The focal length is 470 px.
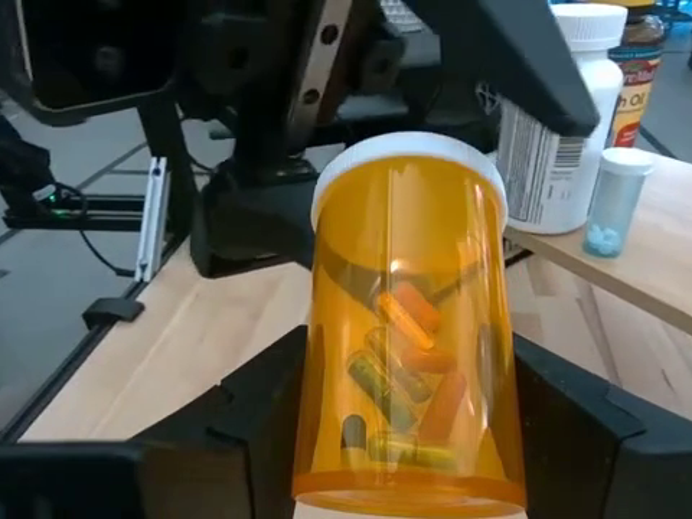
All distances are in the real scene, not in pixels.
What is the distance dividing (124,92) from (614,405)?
13.8 cm

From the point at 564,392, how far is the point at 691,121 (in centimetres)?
398.5

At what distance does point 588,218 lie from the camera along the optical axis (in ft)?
0.915

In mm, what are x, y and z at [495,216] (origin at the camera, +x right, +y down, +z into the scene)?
(32, -9, 99)

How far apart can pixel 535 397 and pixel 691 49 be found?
573.5 centimetres

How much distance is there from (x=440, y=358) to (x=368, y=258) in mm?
23

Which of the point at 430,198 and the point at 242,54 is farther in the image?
the point at 242,54

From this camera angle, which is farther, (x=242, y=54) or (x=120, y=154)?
(x=120, y=154)

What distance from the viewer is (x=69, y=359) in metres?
0.448

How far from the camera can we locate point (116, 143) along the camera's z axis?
3.590m

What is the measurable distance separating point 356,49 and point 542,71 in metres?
0.085

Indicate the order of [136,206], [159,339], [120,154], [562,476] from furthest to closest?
[120,154], [136,206], [159,339], [562,476]

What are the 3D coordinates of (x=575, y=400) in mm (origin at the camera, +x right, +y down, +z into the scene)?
(34, 21, 68)

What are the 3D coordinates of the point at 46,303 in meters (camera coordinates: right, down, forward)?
(-1.237, 0.182, 1.959)

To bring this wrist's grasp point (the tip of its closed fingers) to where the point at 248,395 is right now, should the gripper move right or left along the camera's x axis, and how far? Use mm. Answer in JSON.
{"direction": "left", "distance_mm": 29}

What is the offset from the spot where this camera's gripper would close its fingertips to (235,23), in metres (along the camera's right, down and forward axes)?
(-0.043, -0.081, 0.015)

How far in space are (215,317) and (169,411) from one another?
0.116m

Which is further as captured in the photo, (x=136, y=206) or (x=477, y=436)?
(x=136, y=206)

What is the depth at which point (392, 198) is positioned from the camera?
0.301ft

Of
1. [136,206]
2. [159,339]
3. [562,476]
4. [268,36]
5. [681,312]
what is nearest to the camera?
[562,476]

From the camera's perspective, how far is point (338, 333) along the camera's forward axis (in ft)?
0.276

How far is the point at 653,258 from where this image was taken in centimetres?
27.4

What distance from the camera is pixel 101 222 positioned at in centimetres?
65.8

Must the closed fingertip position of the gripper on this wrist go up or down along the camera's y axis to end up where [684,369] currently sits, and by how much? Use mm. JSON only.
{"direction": "down", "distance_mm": 76}

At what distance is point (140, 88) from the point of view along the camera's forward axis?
0.439ft

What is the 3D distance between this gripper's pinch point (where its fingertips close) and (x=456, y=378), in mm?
33

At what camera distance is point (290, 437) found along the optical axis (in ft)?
0.273
